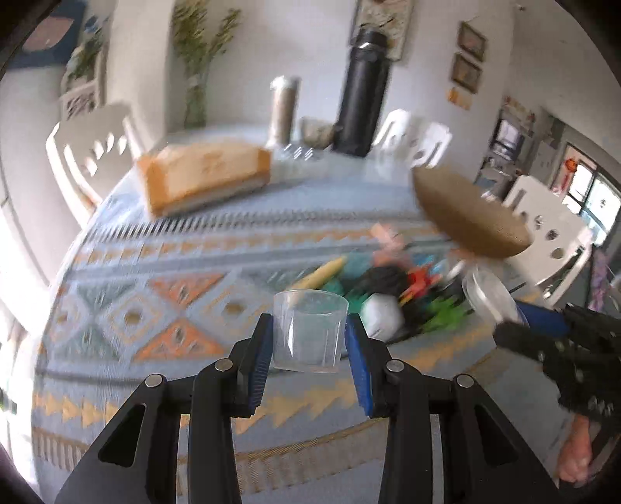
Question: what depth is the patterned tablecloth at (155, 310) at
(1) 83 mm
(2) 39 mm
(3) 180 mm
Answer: (3) 180 mm

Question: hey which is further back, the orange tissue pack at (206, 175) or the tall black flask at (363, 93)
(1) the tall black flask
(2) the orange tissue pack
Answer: (1) the tall black flask

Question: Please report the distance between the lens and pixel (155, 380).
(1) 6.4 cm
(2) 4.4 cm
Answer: (1) 6.4 cm

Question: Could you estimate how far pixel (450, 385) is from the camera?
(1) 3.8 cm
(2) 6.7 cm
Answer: (2) 6.7 cm

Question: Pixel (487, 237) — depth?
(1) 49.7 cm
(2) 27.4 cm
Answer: (2) 27.4 cm

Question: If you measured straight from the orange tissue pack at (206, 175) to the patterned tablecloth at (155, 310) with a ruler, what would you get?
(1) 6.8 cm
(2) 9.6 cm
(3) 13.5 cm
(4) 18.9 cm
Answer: (4) 18.9 cm

